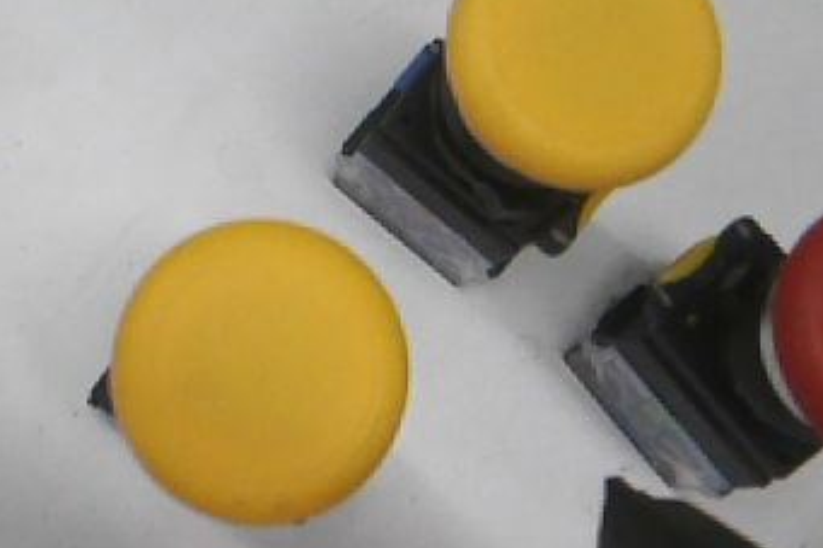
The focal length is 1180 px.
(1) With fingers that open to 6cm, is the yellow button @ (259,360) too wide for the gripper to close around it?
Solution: No
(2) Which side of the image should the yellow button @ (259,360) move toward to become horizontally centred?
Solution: Right
